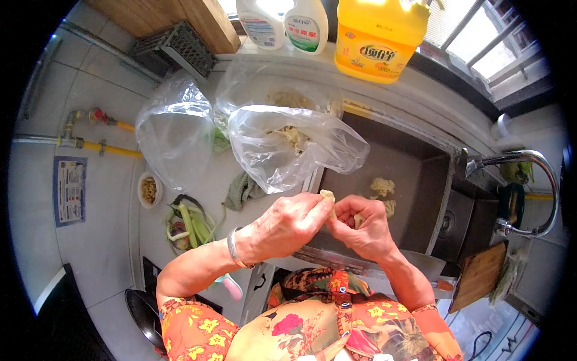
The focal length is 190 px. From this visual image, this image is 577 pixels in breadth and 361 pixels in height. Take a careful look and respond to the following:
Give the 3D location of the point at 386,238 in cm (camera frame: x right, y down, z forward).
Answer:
(12.6, 6.6, 22.1)

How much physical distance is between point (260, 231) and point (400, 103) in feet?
1.502

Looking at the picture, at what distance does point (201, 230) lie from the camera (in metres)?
0.496

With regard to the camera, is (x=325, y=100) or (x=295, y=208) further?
(x=325, y=100)

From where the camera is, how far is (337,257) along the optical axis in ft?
1.467

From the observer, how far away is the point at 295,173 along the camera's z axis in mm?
302

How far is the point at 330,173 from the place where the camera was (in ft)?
2.017

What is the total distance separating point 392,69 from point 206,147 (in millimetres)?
457

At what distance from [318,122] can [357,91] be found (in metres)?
0.249

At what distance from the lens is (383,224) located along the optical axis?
0.222 m

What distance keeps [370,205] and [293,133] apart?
0.253 m

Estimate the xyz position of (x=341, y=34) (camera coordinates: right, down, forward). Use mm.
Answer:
(83, -264, 226)

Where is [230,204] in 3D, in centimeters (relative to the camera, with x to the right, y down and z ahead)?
(-16.8, 4.2, 48.9)

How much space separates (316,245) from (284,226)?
286mm

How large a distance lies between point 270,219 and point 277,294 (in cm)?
27.1

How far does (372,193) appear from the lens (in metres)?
0.574

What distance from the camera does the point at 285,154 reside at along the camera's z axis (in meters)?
0.348

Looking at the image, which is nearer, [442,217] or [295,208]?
[295,208]

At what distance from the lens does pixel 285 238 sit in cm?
20.1

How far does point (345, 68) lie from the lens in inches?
12.37
